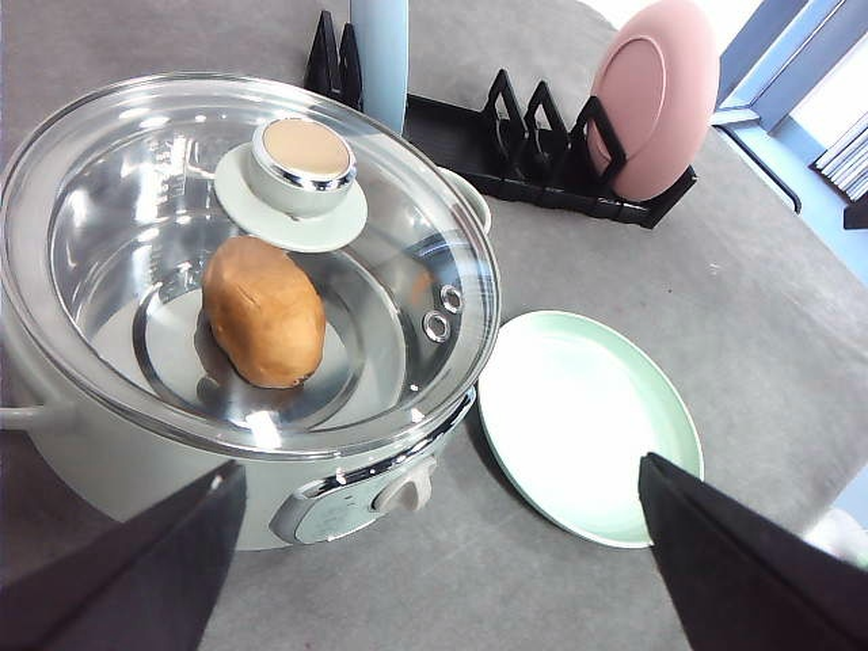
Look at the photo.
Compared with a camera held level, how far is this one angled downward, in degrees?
48 deg

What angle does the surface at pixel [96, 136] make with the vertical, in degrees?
37 deg

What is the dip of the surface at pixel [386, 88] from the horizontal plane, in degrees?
83 deg

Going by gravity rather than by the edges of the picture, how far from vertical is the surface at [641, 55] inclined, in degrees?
11 deg

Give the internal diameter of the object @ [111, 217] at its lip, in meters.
0.225m

